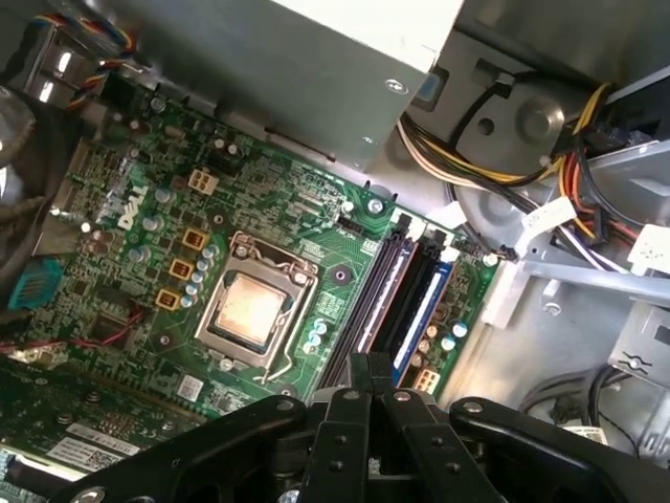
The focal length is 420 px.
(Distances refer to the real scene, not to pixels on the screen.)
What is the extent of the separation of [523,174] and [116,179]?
234 millimetres

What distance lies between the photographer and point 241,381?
0.774 feet

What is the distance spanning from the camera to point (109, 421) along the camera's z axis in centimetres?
19.6

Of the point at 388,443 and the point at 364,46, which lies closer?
the point at 364,46

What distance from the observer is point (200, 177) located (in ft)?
0.73

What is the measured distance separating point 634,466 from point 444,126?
196 millimetres

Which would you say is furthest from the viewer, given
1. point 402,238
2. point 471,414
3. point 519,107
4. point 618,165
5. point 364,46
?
point 519,107

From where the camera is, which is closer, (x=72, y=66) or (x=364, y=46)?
(x=364, y=46)

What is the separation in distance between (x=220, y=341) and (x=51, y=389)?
0.08 meters

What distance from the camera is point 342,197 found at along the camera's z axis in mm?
232

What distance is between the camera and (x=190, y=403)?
0.24m

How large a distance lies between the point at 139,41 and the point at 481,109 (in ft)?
0.59

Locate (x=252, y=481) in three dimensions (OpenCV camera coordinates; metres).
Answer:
(-0.021, 0.057, 0.104)

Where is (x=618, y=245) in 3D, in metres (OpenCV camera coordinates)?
(0.162, -0.006, 0.235)

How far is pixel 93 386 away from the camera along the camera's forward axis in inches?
8.58

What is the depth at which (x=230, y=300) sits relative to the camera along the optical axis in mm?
229

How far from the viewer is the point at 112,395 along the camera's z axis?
8.55 inches
